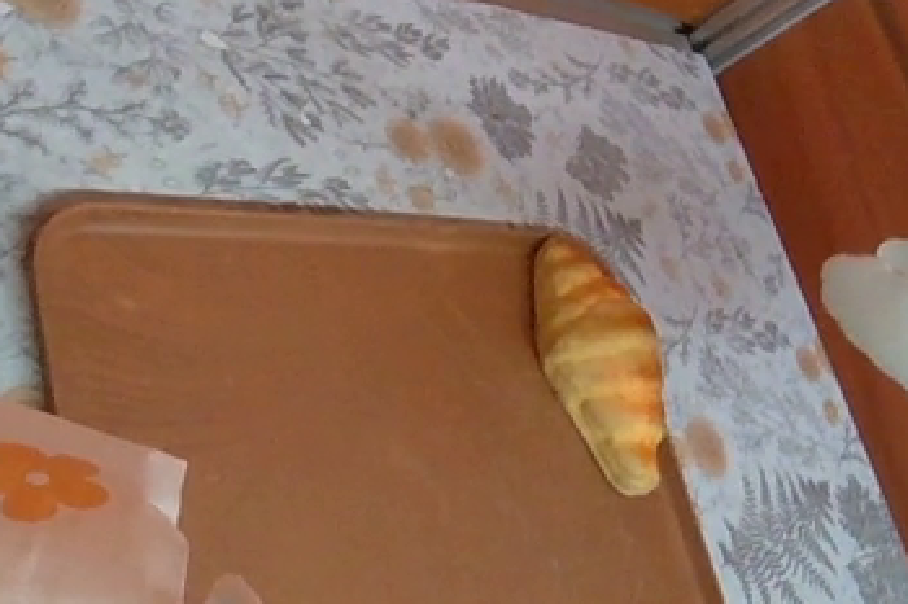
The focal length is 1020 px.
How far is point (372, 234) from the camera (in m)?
0.540
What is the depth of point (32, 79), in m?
0.457
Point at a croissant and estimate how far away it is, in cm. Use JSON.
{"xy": [597, 343], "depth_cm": 55.5}
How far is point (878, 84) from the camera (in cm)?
80.7
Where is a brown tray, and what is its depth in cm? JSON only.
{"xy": [390, 467], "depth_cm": 48.6}
